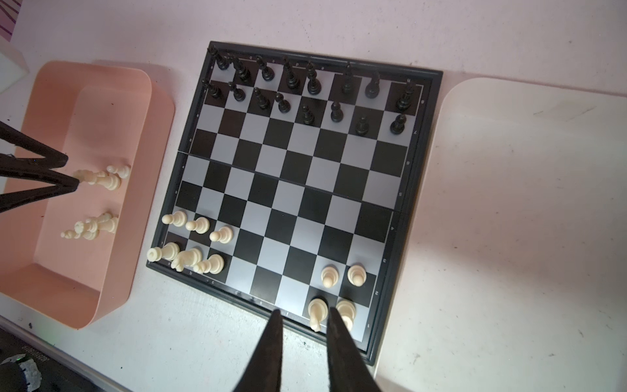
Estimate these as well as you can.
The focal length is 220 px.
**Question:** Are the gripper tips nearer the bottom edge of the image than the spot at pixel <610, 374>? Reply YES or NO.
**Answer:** NO.

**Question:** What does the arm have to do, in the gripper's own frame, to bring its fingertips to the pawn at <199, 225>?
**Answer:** It's 4.1 in left, 1.6 in down and 5.0 in forward in the gripper's frame.

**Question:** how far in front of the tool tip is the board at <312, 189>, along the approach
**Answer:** 5.1 in forward.

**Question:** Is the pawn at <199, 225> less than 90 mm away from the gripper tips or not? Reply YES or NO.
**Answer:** NO.

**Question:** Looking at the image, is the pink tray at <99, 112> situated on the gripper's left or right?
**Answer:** Left for the pink tray at <99, 112>.

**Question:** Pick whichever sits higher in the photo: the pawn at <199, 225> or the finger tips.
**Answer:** In the photo, the pawn at <199, 225> appears higher than the finger tips.

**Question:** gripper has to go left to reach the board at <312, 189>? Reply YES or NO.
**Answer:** NO.

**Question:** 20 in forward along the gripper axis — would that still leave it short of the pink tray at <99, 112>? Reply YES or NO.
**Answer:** NO.

